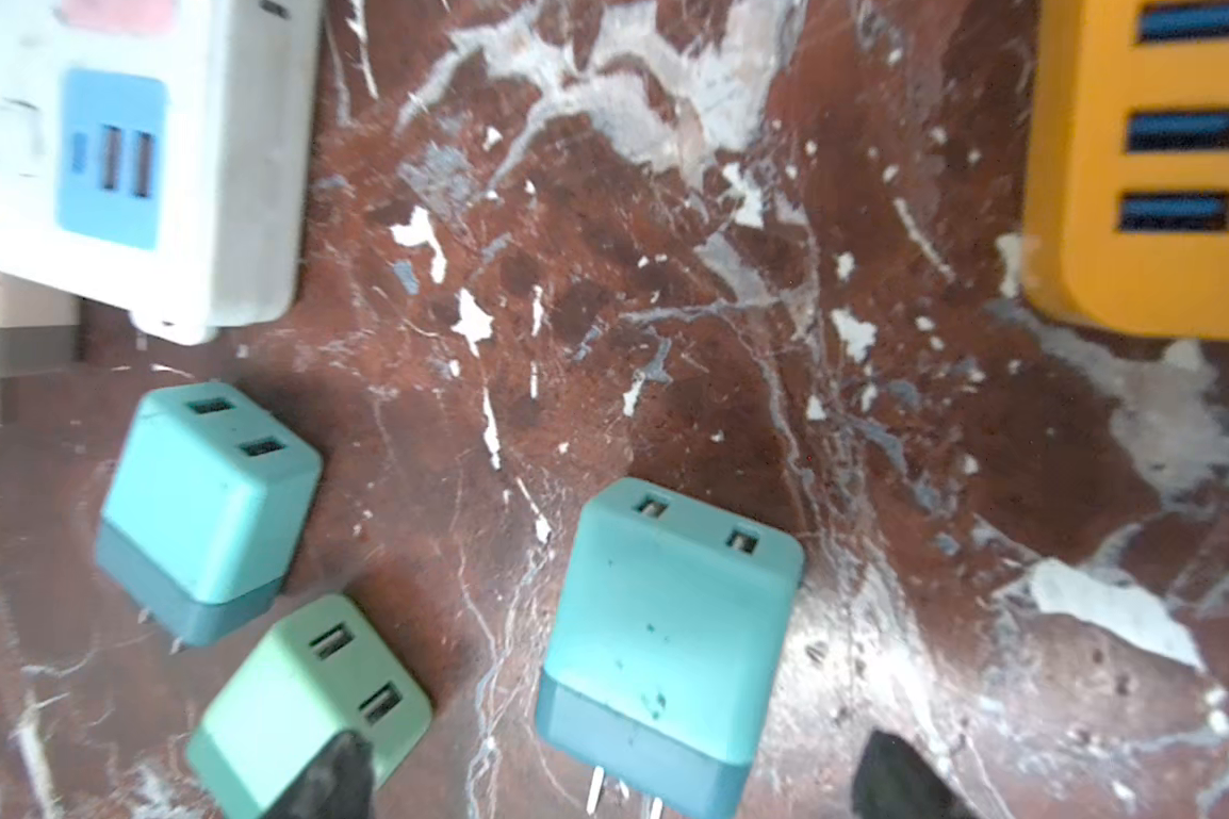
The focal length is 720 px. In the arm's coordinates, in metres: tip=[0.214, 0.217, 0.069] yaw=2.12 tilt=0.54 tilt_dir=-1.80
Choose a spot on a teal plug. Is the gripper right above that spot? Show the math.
Teal plug: at (678, 592)
Going straight down, the gripper lands at: (678, 640)
Offset right in the image ≈ -0.001 m
Offset up in the image ≈ 0.009 m
Image right, in the arm's axes = (cos(yaw), sin(yaw)) = (cos(2.12), sin(2.12)) = (-0.522, 0.853)
Image up, in the arm's axes = (-sin(yaw), cos(yaw)) = (-0.853, -0.522)
Move = offset right × image right + offset up × image up = -0.001 × (-0.522, 0.853) + 0.009 × (-0.853, -0.522) = (-0.007, -0.006) m
Target = tip + move = (0.214, 0.217) + (-0.007, -0.006) = (0.207, 0.211) m
Distance to move = √((-0.007)² + (-0.006)²) = 0.009 m
Lined up (within 0.02 m)? 0.009 < 0.02, so yes
